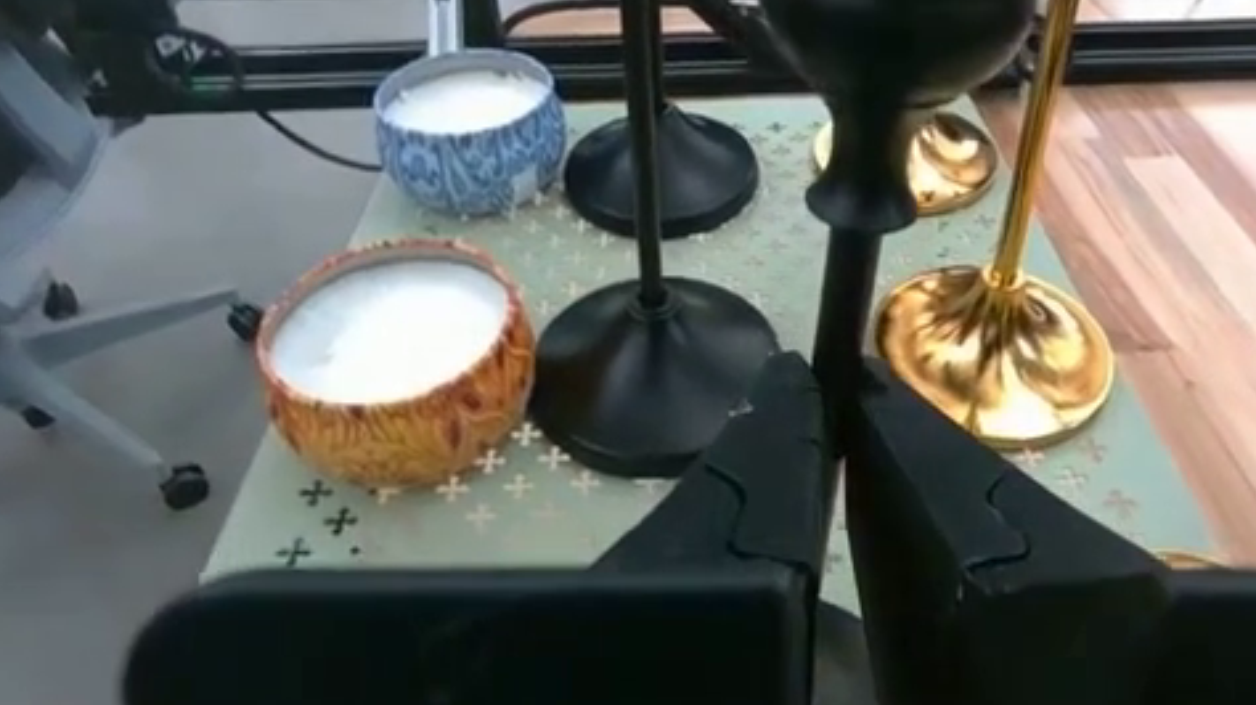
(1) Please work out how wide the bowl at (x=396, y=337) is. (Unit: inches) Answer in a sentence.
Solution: A grasp on the bowl at (x=396, y=337) requires a jaw opening of about 2.4 inches.
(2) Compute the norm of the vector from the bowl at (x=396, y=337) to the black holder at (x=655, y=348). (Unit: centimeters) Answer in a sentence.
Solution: As the crow flies, the bowl at (x=396, y=337) to the black holder at (x=655, y=348) is 6.2 centimeters.
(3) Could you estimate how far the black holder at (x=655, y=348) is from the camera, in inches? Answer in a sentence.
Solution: From the lens, the black holder at (x=655, y=348) is about 8.6 inches away.
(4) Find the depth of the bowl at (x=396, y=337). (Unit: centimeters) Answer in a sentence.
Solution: The bowl at (x=396, y=337) lies at roughly 20.5 centimeters from the camera.
